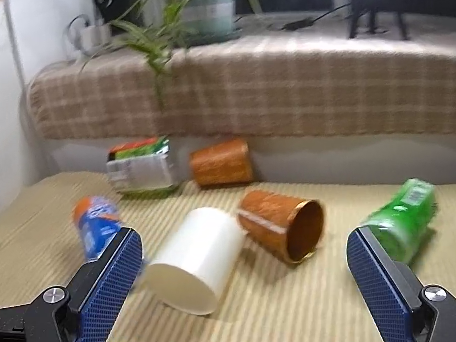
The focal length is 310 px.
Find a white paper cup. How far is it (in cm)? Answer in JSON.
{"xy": [190, 271], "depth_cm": 24.2}
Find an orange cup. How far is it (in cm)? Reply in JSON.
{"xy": [288, 225], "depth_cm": 29.4}
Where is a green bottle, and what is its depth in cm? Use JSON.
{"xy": [400, 225], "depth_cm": 27.1}
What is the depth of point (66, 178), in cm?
53.9
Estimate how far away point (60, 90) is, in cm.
52.3
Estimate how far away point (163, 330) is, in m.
0.255
